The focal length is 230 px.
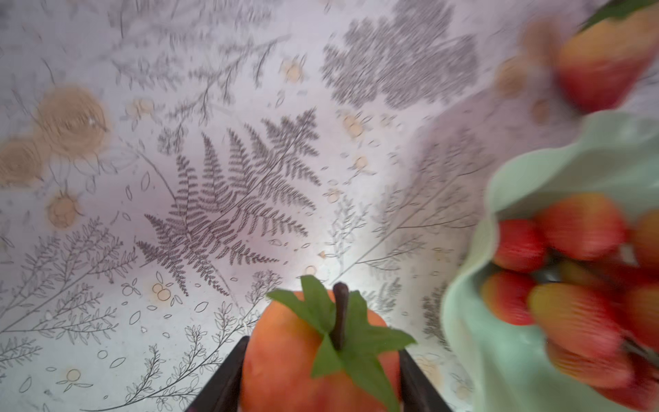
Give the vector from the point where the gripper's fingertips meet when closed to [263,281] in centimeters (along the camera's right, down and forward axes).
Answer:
(-4.1, -0.6, 7.1)

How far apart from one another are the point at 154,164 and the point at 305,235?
0.362 feet

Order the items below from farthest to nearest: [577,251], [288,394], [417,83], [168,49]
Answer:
[417,83]
[168,49]
[577,251]
[288,394]

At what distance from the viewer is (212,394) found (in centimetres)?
6.4

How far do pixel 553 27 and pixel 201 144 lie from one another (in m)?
0.287

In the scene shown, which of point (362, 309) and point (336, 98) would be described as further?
point (336, 98)

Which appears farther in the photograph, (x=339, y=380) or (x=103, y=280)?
(x=103, y=280)

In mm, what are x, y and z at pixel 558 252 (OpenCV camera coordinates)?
(148, 23, 144)

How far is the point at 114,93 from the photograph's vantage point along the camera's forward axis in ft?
0.486

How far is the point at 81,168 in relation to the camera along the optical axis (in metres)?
0.147

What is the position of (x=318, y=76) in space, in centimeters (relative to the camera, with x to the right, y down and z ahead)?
(-0.3, -9.1, 16.5)

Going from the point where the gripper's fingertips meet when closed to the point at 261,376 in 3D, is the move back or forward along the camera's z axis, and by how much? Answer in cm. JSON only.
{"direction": "back", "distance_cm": 2.6}

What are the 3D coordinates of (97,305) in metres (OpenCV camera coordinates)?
(-0.148, 0.057, 0.152)

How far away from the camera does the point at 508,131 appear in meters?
0.185

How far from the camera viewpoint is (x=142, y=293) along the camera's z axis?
0.155 meters

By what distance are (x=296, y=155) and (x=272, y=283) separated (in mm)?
88

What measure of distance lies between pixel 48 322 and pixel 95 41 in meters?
0.171

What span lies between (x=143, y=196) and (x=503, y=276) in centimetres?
25.0

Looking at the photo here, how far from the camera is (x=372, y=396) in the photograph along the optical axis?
0.063 m

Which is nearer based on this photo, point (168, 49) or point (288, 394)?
point (288, 394)

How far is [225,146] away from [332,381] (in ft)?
0.477

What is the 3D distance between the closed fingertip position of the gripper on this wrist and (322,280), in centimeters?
7.7

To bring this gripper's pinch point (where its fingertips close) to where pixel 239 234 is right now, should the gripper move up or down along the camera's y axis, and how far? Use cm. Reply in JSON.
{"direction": "up", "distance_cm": 3.7}

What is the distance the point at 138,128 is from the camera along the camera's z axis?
151 millimetres

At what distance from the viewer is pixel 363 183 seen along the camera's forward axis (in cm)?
17.2

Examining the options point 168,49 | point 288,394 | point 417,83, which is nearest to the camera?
point 288,394

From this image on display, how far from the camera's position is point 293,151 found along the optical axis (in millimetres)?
164
